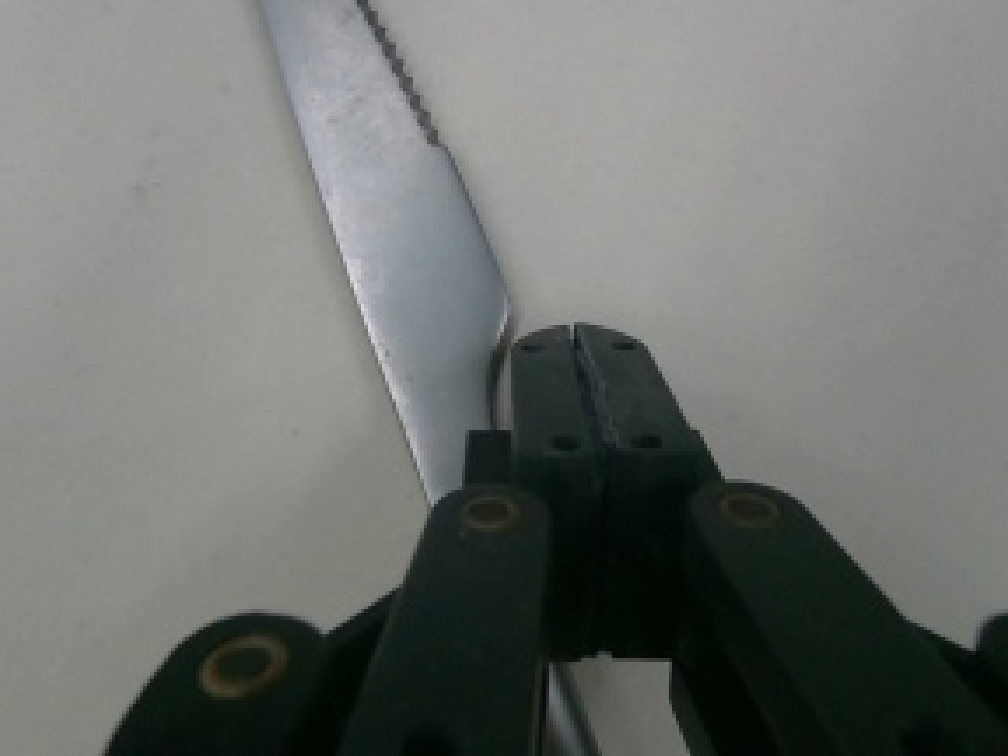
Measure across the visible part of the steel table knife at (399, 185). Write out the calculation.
True span ~ 2.0 cm
Edges: (331, 209), (454, 167)
Span in pixels = sqrt((454 - 331)**2 + (209 - 167)**2) = 130 px
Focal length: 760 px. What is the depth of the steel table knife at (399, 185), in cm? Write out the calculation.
Distance from the camera = focal length * true span / span in pixels = 760 * 2.0 / 130 = 11.7 cm
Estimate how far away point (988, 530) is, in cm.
11.6
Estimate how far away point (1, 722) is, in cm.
10.1
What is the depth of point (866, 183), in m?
0.12
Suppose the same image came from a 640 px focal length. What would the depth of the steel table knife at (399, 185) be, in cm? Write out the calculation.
Distance from the camera = focal length * true span / span in pixels = 640 * 2.0 / 130 = 9.8 cm
